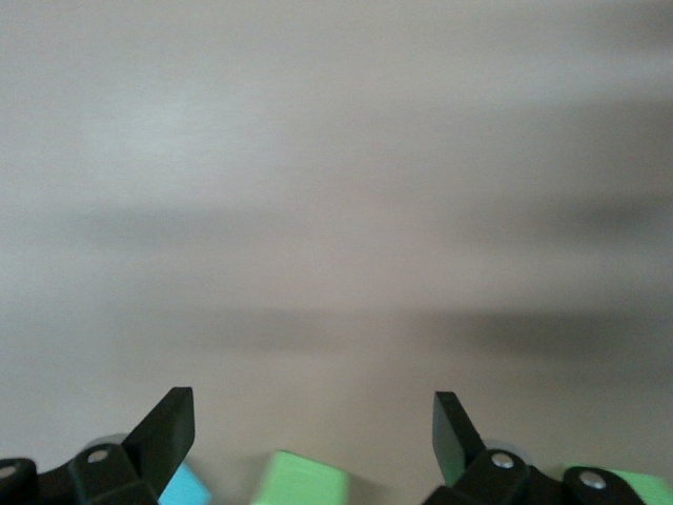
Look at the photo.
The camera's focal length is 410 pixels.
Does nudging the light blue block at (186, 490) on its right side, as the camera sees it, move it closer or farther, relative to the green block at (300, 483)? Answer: Farther.
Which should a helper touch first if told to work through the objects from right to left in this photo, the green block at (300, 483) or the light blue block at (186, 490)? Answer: The green block.
